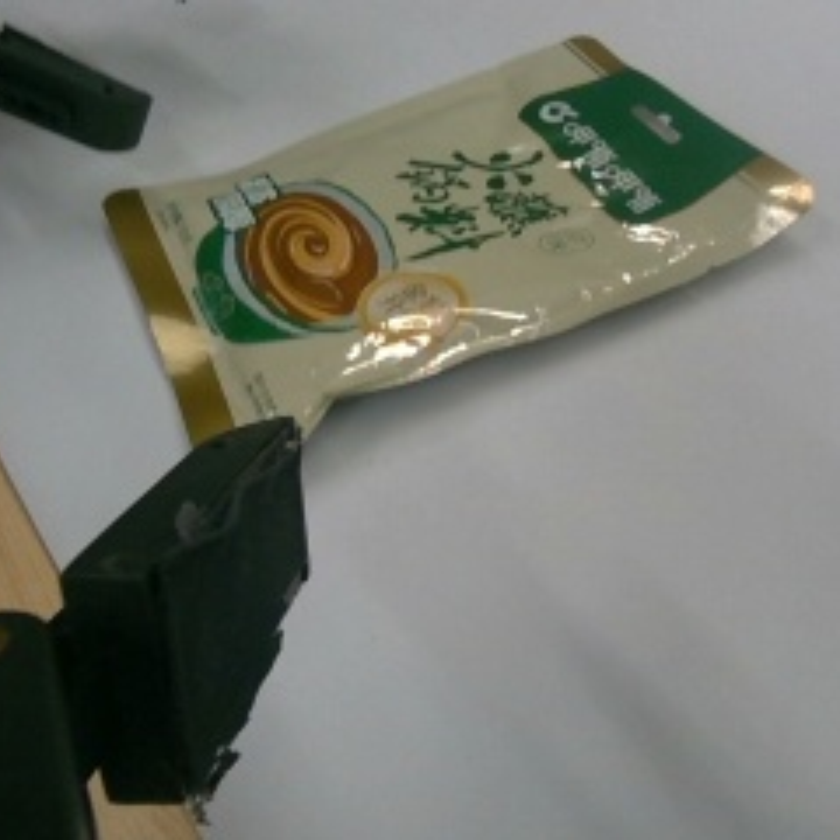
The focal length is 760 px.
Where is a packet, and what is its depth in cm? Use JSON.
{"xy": [537, 194], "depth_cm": 23.5}
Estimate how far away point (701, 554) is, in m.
0.18
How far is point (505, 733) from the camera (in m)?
0.16
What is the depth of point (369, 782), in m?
0.15
